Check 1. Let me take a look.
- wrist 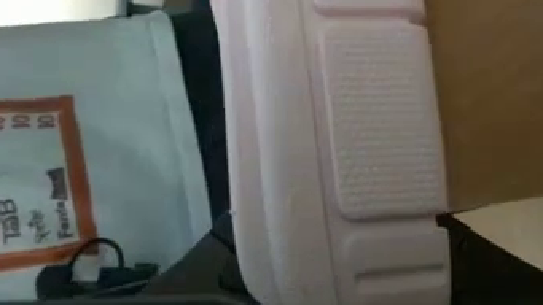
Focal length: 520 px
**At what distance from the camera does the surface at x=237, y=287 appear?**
2.5 in

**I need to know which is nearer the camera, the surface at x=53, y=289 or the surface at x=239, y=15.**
the surface at x=239, y=15

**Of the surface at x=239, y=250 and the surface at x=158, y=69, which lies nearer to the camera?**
the surface at x=239, y=250

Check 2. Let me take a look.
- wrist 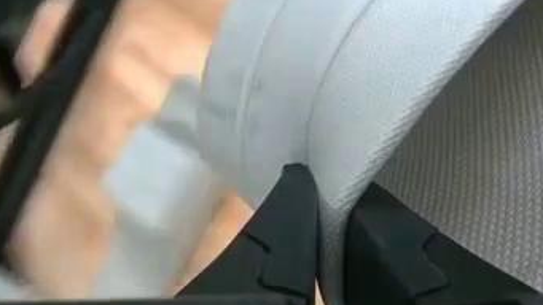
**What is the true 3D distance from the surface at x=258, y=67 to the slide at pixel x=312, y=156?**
1.2 in

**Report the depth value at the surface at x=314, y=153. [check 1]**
2.5 in

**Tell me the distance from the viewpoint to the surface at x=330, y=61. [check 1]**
2.5 in

